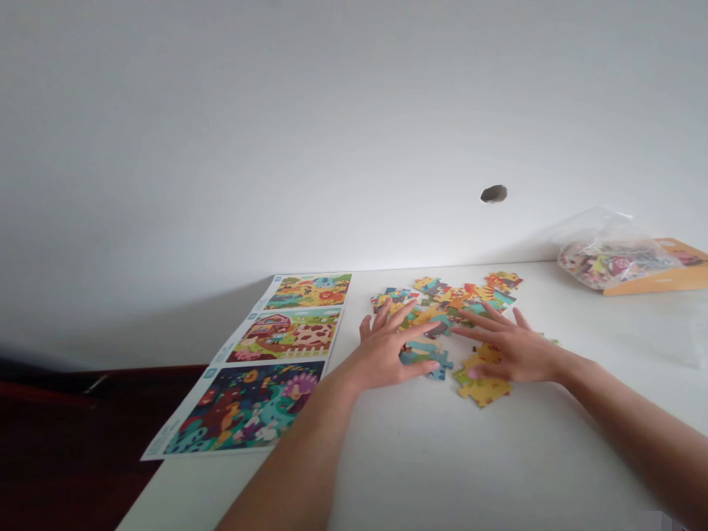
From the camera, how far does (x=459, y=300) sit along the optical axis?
0.390 meters

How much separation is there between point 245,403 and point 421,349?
0.799 feet

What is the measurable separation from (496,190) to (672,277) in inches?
14.98

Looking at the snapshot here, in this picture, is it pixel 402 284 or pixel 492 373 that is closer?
pixel 492 373

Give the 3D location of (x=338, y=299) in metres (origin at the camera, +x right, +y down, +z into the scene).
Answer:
(-0.027, 0.087, 0.485)

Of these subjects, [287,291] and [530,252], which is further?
[287,291]

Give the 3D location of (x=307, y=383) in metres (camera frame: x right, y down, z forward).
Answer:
(-0.058, 0.214, 0.351)

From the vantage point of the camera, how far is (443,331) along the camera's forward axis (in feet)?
1.159

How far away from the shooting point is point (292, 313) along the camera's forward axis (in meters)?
0.477

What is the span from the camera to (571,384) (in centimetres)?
19.3

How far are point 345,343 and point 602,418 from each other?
1.096ft

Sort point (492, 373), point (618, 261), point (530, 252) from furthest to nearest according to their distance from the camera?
point (530, 252) > point (618, 261) > point (492, 373)

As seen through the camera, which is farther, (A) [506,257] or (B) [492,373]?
(A) [506,257]

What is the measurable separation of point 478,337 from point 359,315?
21.1 cm

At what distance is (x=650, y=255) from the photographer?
25.8 cm

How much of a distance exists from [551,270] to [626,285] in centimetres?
12.5

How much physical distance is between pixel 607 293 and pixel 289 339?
1.860 feet

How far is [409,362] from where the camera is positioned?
324 millimetres

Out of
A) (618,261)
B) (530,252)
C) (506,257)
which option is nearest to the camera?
(618,261)

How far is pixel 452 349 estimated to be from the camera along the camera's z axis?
12.73 inches

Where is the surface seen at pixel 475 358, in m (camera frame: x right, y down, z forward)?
(0.172, 0.178, 0.300)

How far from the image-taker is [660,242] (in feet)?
0.997

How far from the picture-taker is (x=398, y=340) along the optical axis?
0.991 feet
